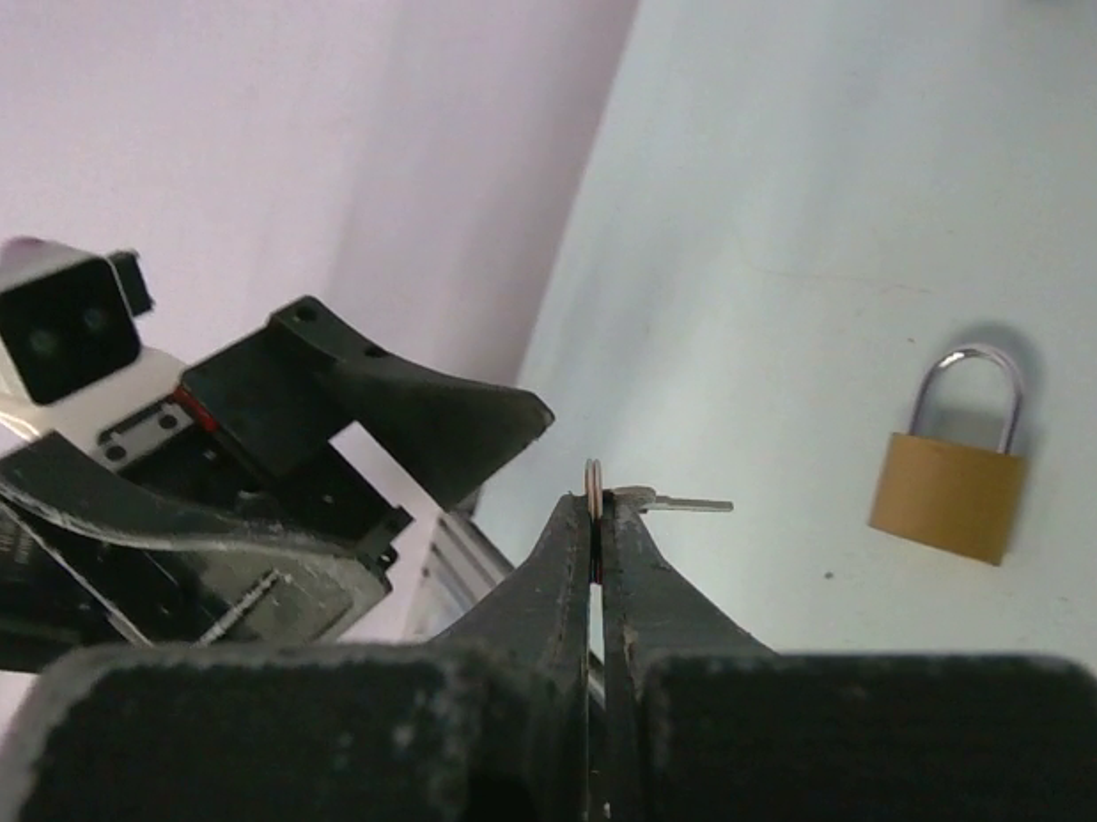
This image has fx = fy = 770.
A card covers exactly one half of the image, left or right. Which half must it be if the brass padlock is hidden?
right

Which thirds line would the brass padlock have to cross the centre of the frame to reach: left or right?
left

